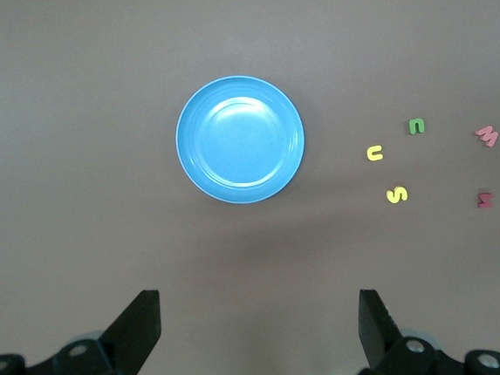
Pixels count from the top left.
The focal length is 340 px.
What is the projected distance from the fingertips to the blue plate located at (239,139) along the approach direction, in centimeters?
38.2 centimeters along the approach axis.
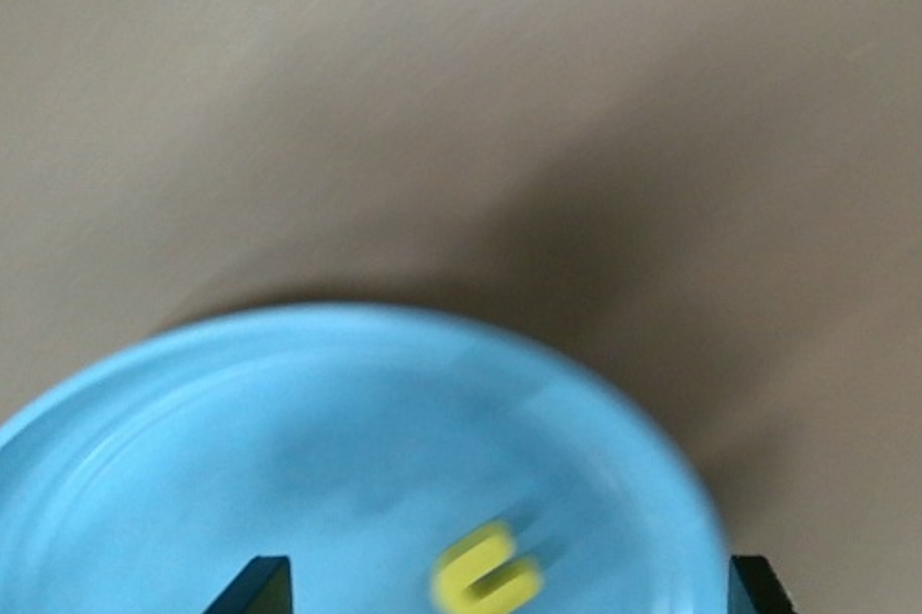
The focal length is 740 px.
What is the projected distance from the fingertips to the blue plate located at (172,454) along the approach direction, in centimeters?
1.2 centimeters along the approach axis.
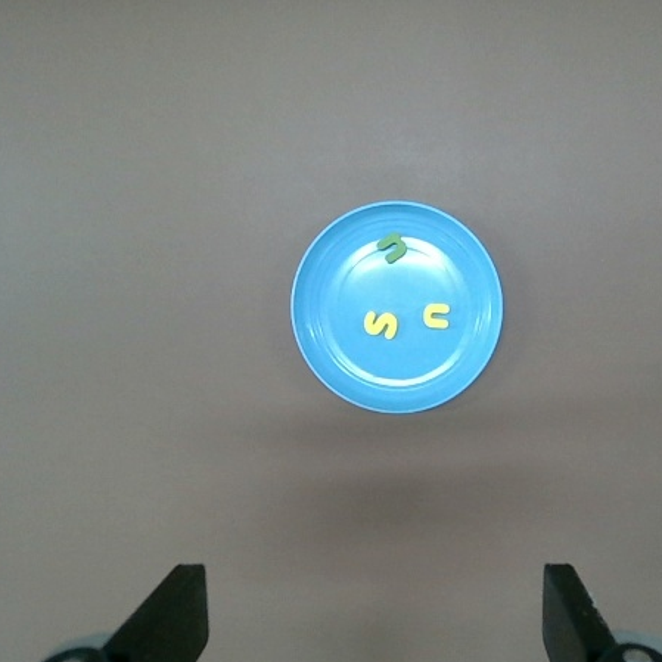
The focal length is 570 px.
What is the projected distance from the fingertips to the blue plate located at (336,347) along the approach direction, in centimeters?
39.6 centimeters along the approach axis.
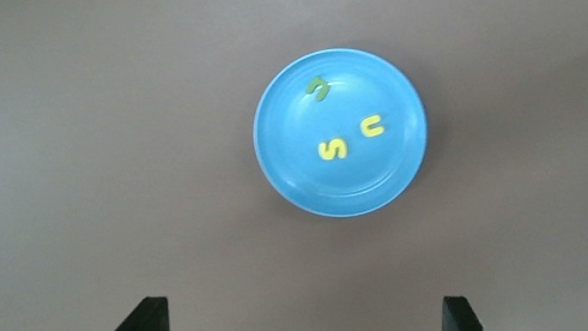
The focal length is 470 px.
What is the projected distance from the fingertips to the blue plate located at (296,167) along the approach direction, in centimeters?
39.3 centimeters along the approach axis.
